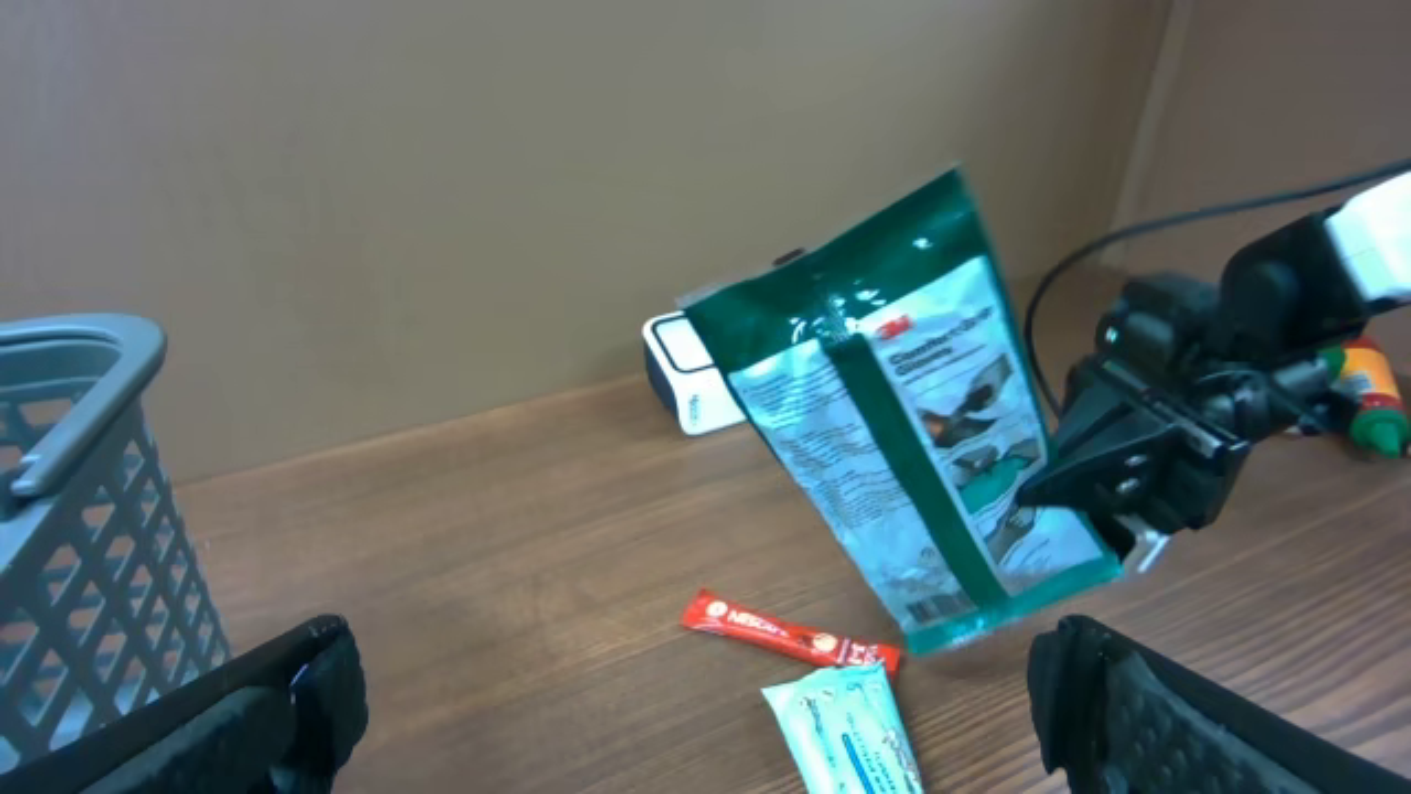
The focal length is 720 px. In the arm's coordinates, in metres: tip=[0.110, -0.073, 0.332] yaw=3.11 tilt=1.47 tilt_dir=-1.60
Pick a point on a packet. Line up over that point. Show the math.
Packet: pixel (860, 340)
Where the gripper would land: below the image
Gap right in the image ≈ 0.064 m
Gap up in the image ≈ 0.205 m
Image right, in the arm's axes = (cos(yaw), sin(yaw)) = (cos(3.11), sin(3.11)) = (-1.000, 0.032)
Image up, in the arm's axes = (-sin(yaw), cos(yaw)) = (-0.032, -1.000)
Move = gap right · image right + gap up · image up = 0.064 · (-1.000, 0.032) + 0.205 · (-0.032, -1.000) = (-0.071, -0.203) m
Target = tip + move = (0.110, -0.073) + (-0.071, -0.203) = (0.039, -0.276) m
Distance to move = √((-0.071)² + (-0.203)²) = 0.215 m
Already lined up (within 0.02 m)? 0.215 ≥ 0.02, so no
